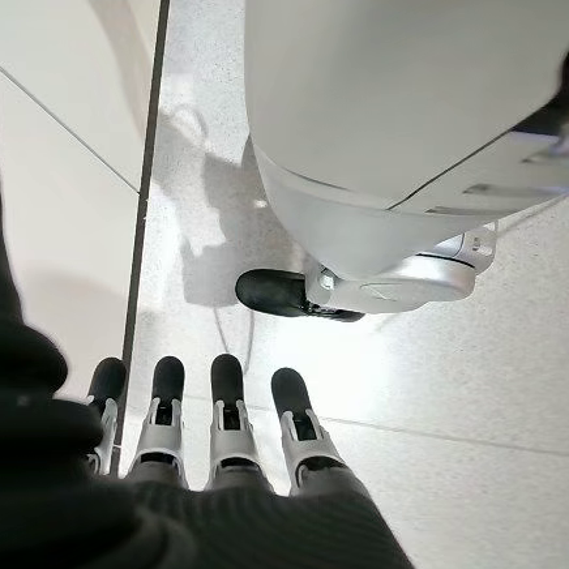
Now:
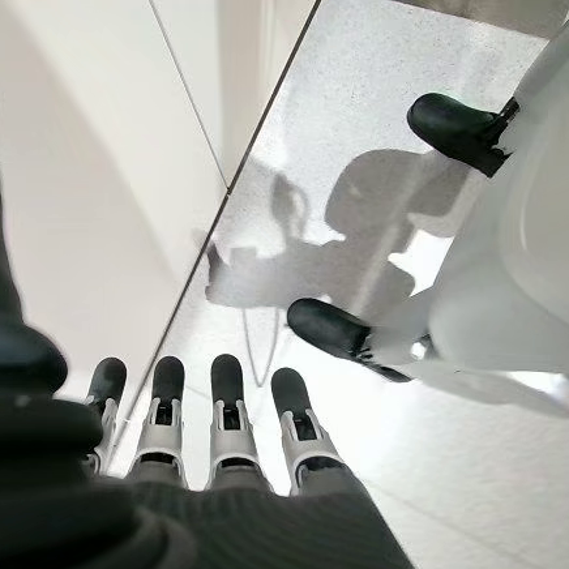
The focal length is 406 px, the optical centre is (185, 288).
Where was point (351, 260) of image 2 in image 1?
[278, 222]
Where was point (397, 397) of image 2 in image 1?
[360, 334]
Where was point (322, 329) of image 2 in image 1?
[272, 295]
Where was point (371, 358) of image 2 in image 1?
[318, 306]
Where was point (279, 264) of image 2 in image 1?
[215, 248]
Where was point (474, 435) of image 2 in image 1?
[436, 346]
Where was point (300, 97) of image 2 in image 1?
[182, 87]
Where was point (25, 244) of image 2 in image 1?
out of view
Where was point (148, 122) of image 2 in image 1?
[17, 152]
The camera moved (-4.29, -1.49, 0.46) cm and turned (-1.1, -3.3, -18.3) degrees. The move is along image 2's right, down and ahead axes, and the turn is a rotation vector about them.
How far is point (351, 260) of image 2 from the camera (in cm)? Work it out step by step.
Match in image 1: (278, 222)
Lens distortion: small
With the camera's turn undone = (278, 222) rotated by (1.1, 3.3, 18.3) degrees = (321, 250)
Disparity in x = 321 - 351 = -30 px
Pixels from centre = 321 - 185 = 136 px
Depth = (focal length * move right - pixels from centre * move ahead) / disparity = (406 * (-4.29) - 136 * 0.46) / (-30) = (-1741.74 - 62.56) / (-30) = -1804.3 / (-30) = 60.1 cm
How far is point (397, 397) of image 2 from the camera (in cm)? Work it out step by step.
Match in image 1: (360, 334)
Lens distortion: small
With the camera's turn undone = (360, 334) rotated by (1.1, 3.3, 18.3) degrees = (365, 385)
Disparity in x = 365 - 397 = -32 px
Pixels from centre = 365 - 185 = 180 px
Depth = (focal length * move right - pixels from centre * move ahead) / disparity = (406 * (-4.29) - 180 * 0.46) / (-32) = (-1741.74 - 82.8) / (-32) = -1824.54 / (-32) = 57.0 cm
